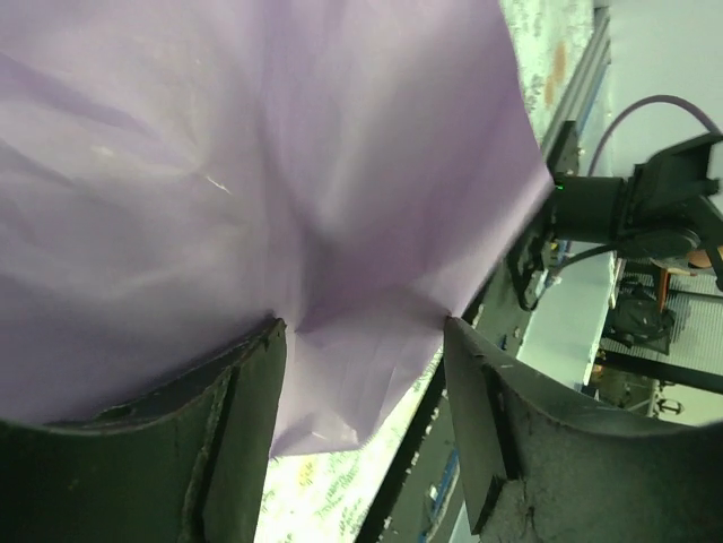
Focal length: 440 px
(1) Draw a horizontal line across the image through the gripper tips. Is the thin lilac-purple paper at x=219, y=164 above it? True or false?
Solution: True.
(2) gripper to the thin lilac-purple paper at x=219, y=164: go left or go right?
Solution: From what I can see, left.
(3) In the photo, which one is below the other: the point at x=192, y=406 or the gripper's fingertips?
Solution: The point at x=192, y=406 appears below the gripper's fingertips in the photo.
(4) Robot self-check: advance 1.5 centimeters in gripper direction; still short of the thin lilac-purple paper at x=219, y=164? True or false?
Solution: true
